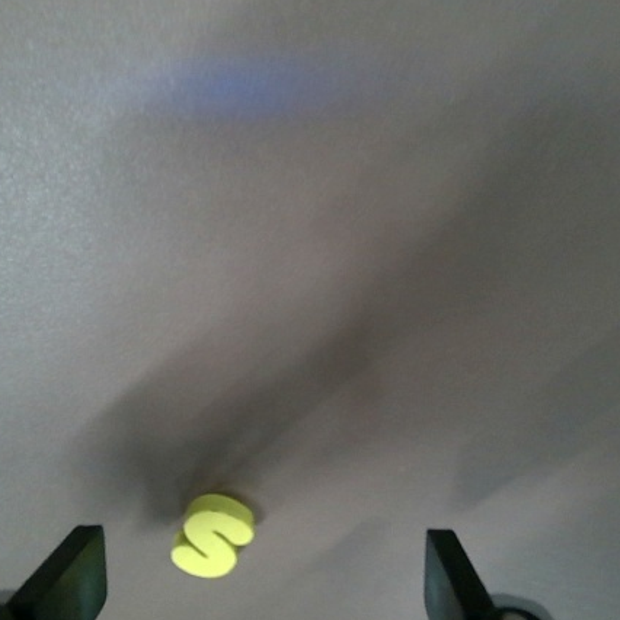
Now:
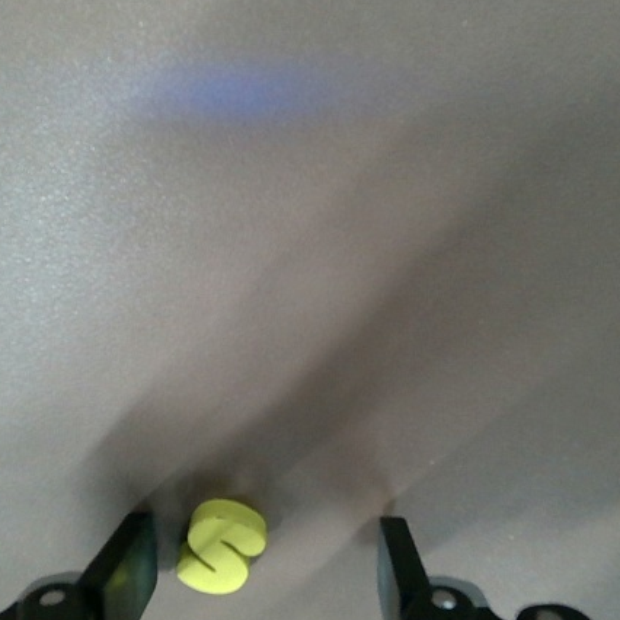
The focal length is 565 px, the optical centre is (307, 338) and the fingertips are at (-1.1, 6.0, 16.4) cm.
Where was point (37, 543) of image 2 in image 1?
[42, 526]
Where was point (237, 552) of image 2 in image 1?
[228, 541]
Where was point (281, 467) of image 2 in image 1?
[275, 461]
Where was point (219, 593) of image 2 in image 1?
[210, 576]
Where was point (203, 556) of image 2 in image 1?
[196, 544]
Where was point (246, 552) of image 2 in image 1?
[236, 541]
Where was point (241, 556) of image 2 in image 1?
[231, 545]
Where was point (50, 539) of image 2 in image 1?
[54, 522]
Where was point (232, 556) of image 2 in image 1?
[222, 545]
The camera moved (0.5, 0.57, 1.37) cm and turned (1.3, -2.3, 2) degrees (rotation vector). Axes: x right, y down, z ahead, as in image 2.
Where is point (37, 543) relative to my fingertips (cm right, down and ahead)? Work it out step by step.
In image 1: (42, 526)
Lens distortion: small
Corrected for the turn = (42, 526) rotated by (-1.3, 2.3, -2) degrees = (74, 546)
Parallax in x = 74 - 37 = 37 px
Pixels from centre = 74 - 307 = -233 px
Depth = (focal length · move right - pixels from centre · move ahead) / parallax = (565 · 0.5 - (-233) · 1.37) / 37 = (282.5 - (-319.21)) / 37 = 601.71 / 37 = 16.3 cm
Right of the camera = (x - centre x) · depth / focal length = (37 - 307) · 16.3 / 565 = -7.8 cm
Down from the camera = (y - centre y) · depth / focal length = (543 - 338) · 16.3 / 565 = 5.9 cm
Offset = (right, down, depth) - fingertips = (-7.8, 5.9, 16.3) - (-1.1, 6.0, 16.4) = (-6.7, -0.1, -0.1) cm
Between the fingers? no
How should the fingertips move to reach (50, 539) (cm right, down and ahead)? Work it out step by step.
In image 1: (54, 522)
Lens distortion: small
Corrected for the turn = (54, 522) rotated by (-1.3, 2.3, -2) degrees = (86, 541)
Parallax in x = 86 - 50 = 36 px
Pixels from centre = 86 - 307 = -221 px
Depth = (focal length · move right - pixels from centre · move ahead) / parallax = (565 · 0.5 - (-221) · 1.37) / 36 = (282.5 - (-302.77)) / 36 = 585.27 / 36 = 16.3 cm
Right of the camera = (x - centre x) · depth / focal length = (50 - 307) · 16.3 / 565 = -7.4 cm
Down from the camera = (y - centre y) · depth / focal length = (539 - 338) · 16.3 / 565 = 5.8 cm
Offset = (right, down, depth) - fingertips = (-7.4, 5.8, 16.3) - (-1.1, 6.0, 16.4) = (-6.3, -0.2, -0.1) cm
Between the fingers? no
